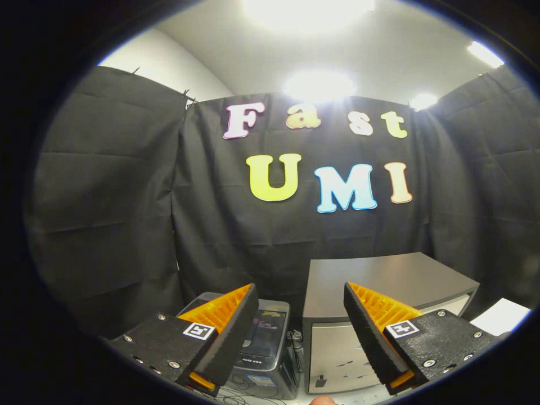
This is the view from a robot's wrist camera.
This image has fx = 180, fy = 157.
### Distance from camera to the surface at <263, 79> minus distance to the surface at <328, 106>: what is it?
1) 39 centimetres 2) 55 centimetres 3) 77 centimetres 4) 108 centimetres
4

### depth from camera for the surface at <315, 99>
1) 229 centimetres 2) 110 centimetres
2

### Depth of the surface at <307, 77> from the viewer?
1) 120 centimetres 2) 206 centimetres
2

